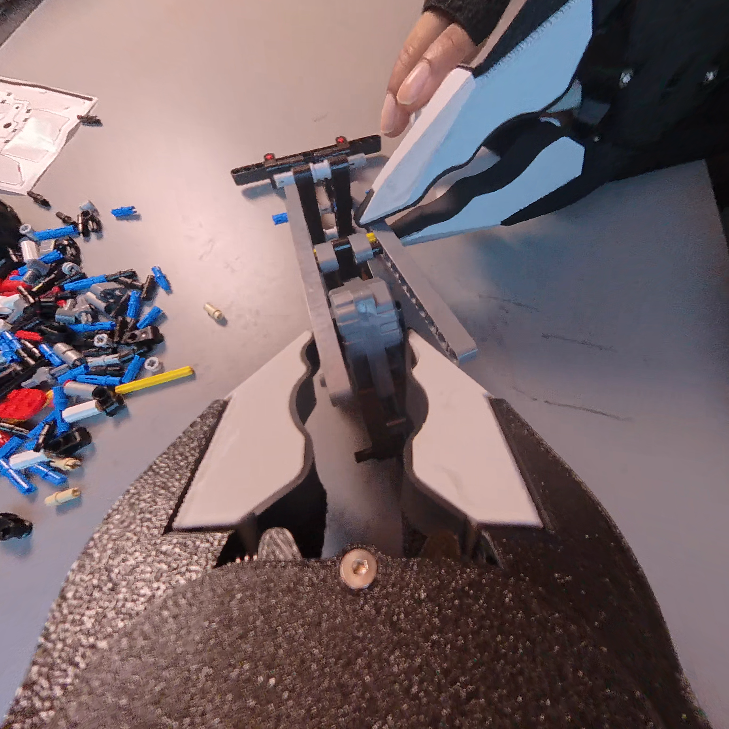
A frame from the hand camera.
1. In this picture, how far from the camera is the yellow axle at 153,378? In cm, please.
~17.1cm
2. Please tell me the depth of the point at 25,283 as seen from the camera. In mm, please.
~191mm
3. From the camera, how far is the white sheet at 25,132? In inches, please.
~9.7in
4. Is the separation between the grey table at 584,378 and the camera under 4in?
no
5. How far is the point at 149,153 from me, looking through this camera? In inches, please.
~9.4in
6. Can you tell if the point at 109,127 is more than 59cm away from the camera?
no
